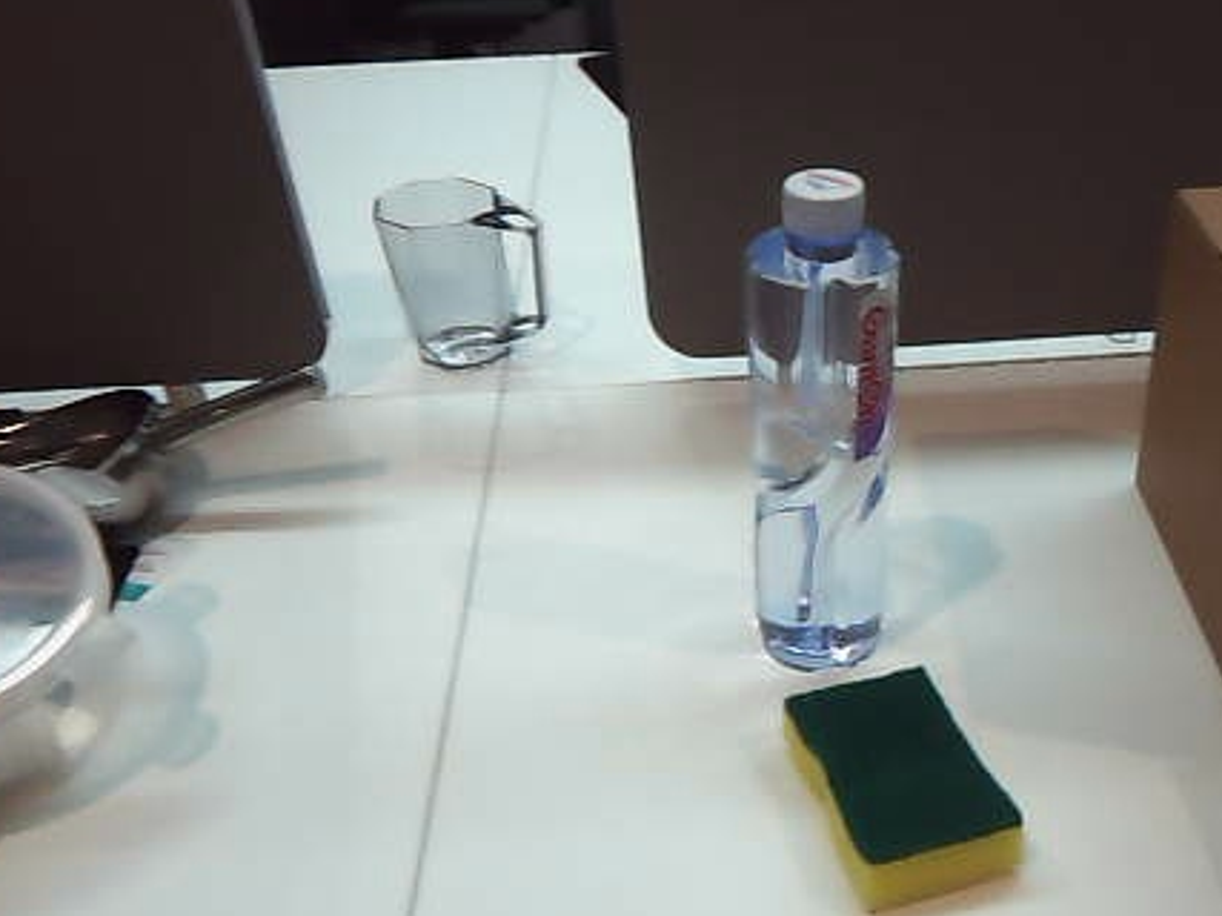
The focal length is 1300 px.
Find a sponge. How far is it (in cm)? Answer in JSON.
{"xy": [925, 825], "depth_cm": 52.3}
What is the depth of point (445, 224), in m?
0.818
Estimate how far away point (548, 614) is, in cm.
67.9
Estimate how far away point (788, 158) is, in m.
0.765
